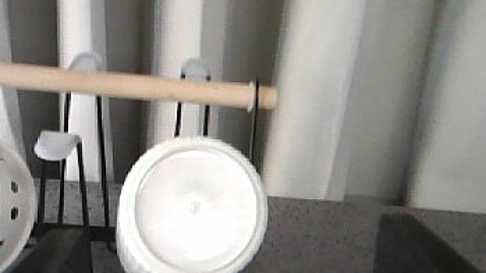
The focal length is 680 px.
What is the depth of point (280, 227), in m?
0.572
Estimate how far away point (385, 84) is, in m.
0.575
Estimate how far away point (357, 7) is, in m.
0.514
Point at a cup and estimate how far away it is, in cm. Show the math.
Location: (191, 219)
Edge pixels: (119, 206), (243, 265)
Apparent span = √((243 - 119)² + (265 - 206)²) = 137 px
Real span ≈ 6.6 cm
Distance from the camera = focal length × real span / apparent span = 680 × 6.6 / 137 = 32.8 cm
